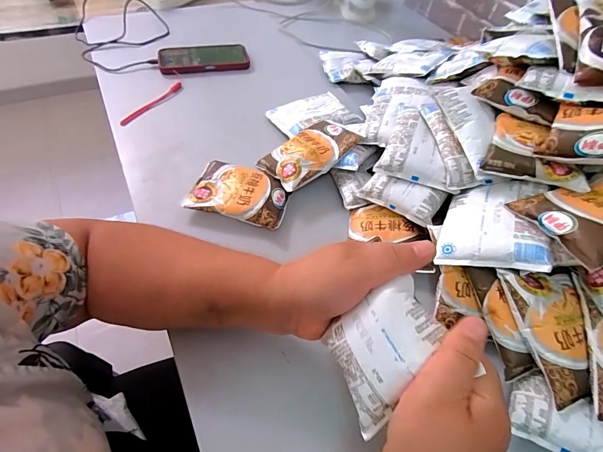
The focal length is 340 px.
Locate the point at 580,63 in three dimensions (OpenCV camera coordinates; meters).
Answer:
(0.266, -0.155, 0.328)

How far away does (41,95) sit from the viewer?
1.72 meters

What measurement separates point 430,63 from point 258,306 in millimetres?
493

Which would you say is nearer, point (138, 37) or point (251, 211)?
point (251, 211)

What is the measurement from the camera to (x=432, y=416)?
202 millimetres

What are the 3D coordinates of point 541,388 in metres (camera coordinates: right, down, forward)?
(0.213, 0.145, 0.304)

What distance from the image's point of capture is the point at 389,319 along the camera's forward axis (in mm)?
240

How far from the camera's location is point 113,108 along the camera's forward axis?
0.55 m

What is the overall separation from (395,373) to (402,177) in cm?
23.9

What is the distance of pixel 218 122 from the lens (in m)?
0.57

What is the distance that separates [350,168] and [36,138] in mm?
1845

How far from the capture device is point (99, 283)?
11.53 inches

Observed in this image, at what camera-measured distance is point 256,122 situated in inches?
22.59

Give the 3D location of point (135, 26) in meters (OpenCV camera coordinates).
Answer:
(-0.367, -0.441, 0.760)

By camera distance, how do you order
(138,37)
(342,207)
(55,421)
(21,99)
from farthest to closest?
(21,99) > (138,37) > (342,207) > (55,421)

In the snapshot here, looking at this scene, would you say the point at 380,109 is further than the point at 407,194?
Yes

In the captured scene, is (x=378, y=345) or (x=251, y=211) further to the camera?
(x=251, y=211)

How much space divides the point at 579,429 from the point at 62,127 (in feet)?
6.88

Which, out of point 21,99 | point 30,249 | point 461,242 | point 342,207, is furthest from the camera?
point 21,99

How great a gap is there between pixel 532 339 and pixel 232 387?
10.85 inches

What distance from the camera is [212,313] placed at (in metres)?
0.29

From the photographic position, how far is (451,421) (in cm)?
19.8

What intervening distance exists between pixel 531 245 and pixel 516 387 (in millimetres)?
131
